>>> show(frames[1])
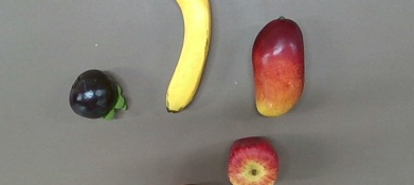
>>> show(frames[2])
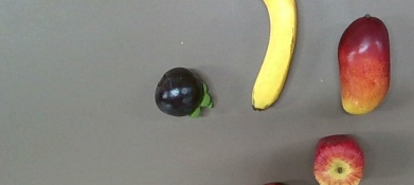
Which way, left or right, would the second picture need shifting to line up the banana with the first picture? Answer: Left
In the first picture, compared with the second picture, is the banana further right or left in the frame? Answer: Left
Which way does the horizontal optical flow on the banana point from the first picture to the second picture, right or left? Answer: Right
